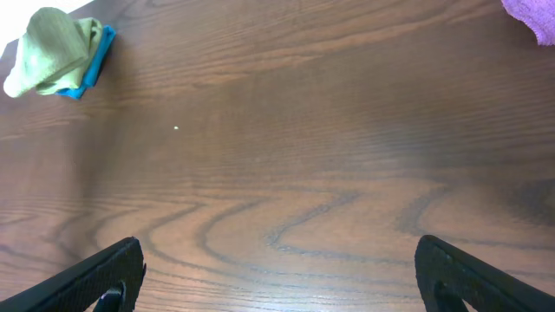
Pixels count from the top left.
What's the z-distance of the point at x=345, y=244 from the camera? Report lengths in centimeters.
28.1 cm

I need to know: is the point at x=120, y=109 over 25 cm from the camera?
Yes

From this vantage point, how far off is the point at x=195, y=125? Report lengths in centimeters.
41.5 cm

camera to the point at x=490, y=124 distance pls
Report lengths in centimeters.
26.1 cm

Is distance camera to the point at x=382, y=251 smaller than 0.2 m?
No

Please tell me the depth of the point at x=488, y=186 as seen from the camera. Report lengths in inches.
9.7 in

